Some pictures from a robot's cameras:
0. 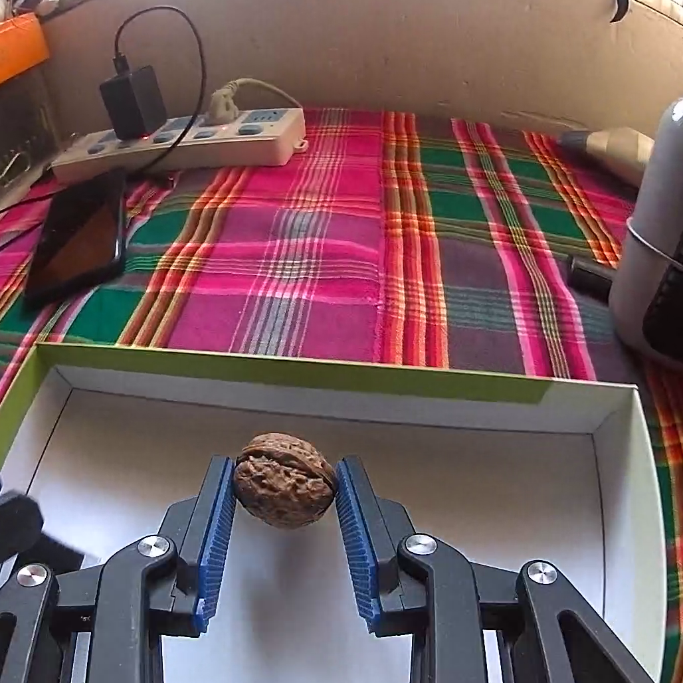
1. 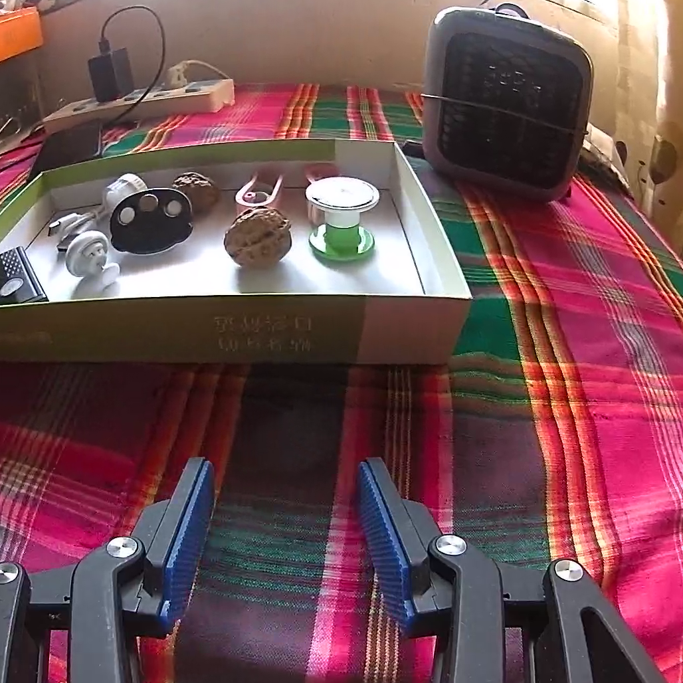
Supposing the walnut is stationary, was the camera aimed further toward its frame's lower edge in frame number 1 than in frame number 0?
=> yes
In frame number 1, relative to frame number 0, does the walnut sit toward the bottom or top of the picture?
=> top
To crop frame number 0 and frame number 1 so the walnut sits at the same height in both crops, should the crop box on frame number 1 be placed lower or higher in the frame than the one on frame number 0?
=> higher
